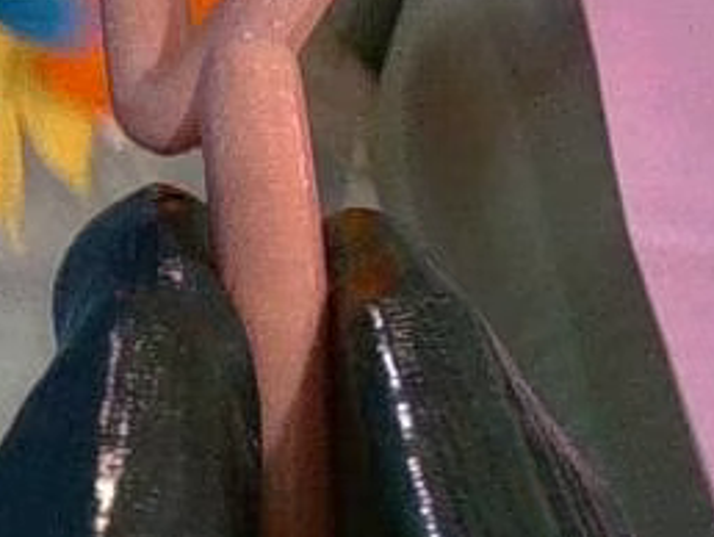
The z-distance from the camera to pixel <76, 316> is 8cm.
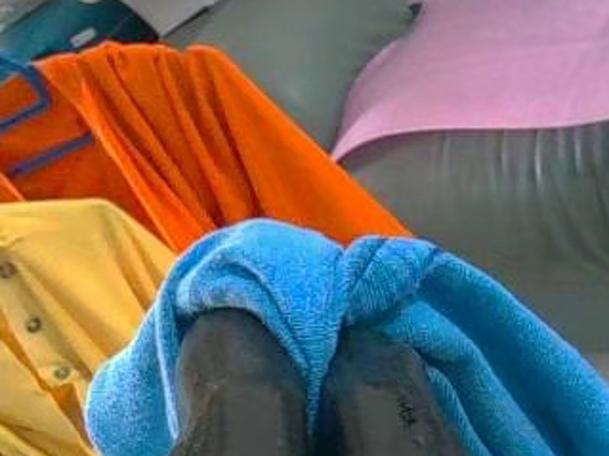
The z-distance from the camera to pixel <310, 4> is 97cm.
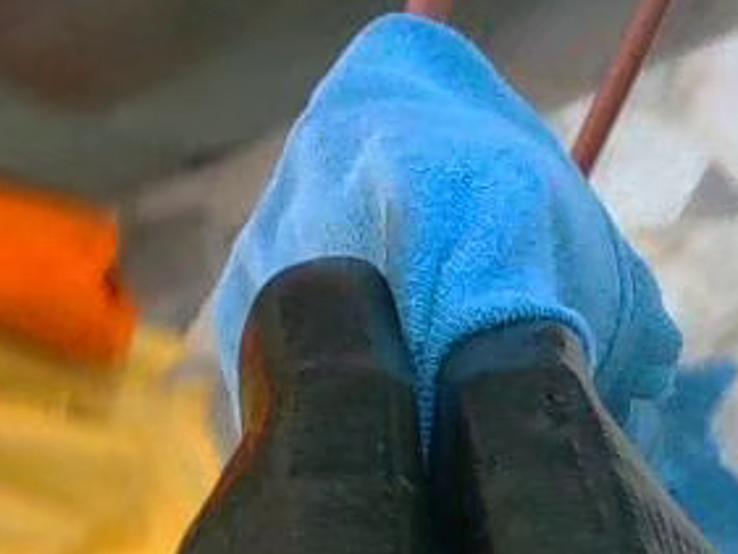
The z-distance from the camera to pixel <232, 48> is 88cm.
